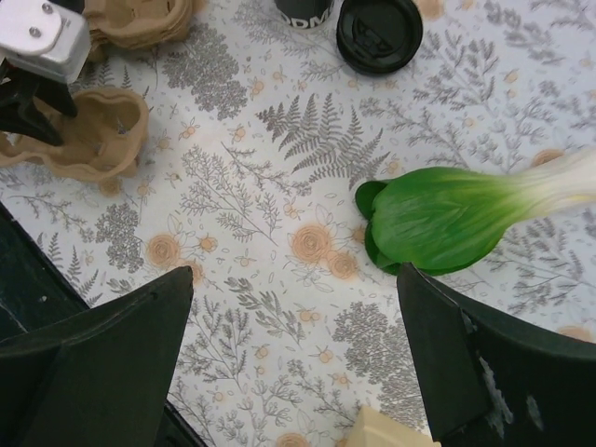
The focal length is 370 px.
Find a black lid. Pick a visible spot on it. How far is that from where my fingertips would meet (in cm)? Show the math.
Where the fingertips would meet: at (294, 274), depth: about 14.9 cm
Black lid: at (379, 32), depth: about 39.2 cm
Ahead = object depth - fingertip depth = 39.2 - 14.9 = 24.3 cm
Right of the fingertips: about 8.9 cm
Down from the fingertips: about -23.0 cm
Straight-line distance = sqrt(ahead^2 + right^2 + down^2) = sqrt(24.3^2 + 8.9^2 + (-23.0)^2) = 34.6 cm
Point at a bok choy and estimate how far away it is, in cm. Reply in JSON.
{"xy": [438, 219], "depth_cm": 32.4}
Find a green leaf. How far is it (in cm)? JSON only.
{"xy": [367, 191], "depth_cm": 36.3}
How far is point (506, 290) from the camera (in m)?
0.374
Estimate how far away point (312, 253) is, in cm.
40.1
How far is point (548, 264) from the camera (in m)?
0.371
